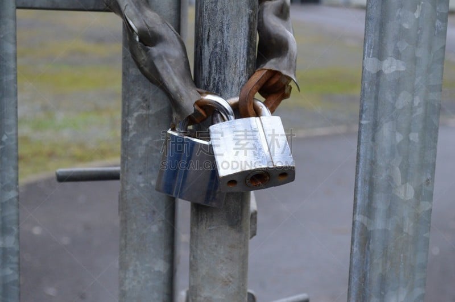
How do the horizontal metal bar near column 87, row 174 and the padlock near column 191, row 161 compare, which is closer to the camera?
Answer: the padlock
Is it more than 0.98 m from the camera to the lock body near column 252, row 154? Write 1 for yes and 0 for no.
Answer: 0
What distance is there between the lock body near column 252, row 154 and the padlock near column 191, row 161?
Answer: approximately 0.067 m
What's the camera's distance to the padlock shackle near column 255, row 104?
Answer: approximately 0.696 m
